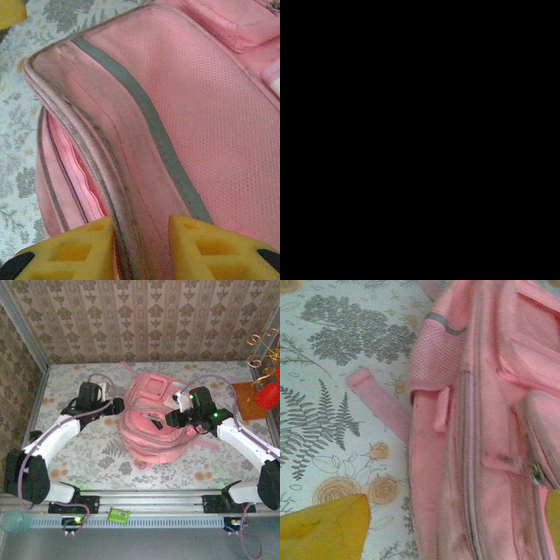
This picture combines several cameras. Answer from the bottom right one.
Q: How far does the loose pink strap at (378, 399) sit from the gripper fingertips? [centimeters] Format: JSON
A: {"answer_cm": 18.7}
